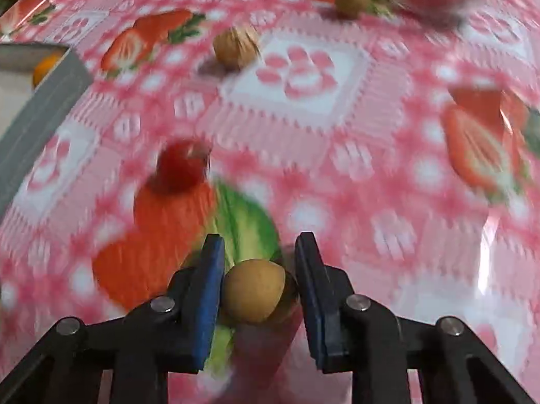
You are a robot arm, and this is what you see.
[request] Need to know the nearer one: the red fruit at 183,166 or the small tan fruit at 253,290.
[reply] The small tan fruit.
[request] narrower than 1cm, the walnut? (Y/N)
[reply] N.
[request] Measure the strawberry-print tablecloth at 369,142 to the walnut at 237,47, straight line.
[reply] 9cm.
[request] What distance is the walnut from the camera at?
[reply] 17cm.
